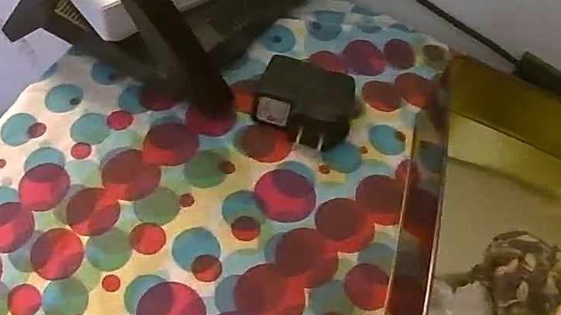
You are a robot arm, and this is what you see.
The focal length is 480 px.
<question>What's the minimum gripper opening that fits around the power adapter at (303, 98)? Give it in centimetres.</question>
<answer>About 5.6 centimetres</answer>
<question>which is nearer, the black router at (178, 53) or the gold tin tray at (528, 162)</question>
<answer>The black router</answer>
